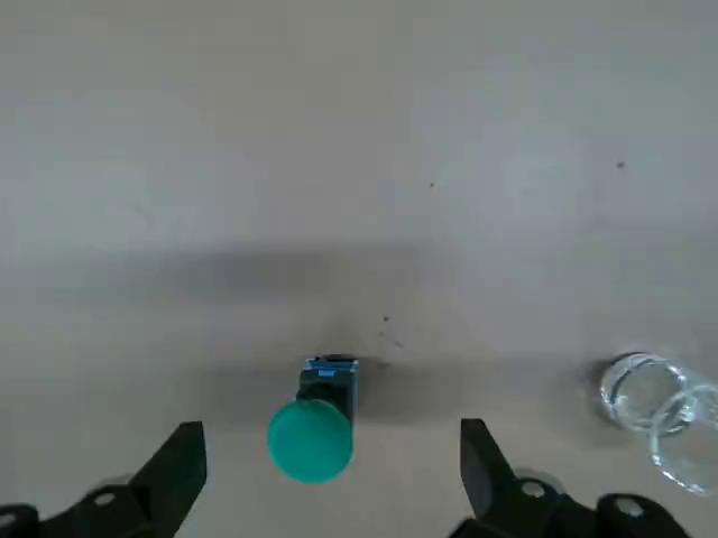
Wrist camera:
Operator: left shift needed to align gripper with the green button @ x=312, y=441?
Robot: yes
Operator: Does the measuring cup @ x=663, y=406 sit on the left-hand side of the gripper in this picture?
Robot: no
Operator: Robot self-check: advance 4.1 centimetres in gripper direction; still short of the measuring cup @ x=663, y=406?
Robot: yes
Operator: Along the approach vector, what's the offset from the TCP to the green button @ x=312, y=441? Say it as you would aloud.
Robot: three centimetres
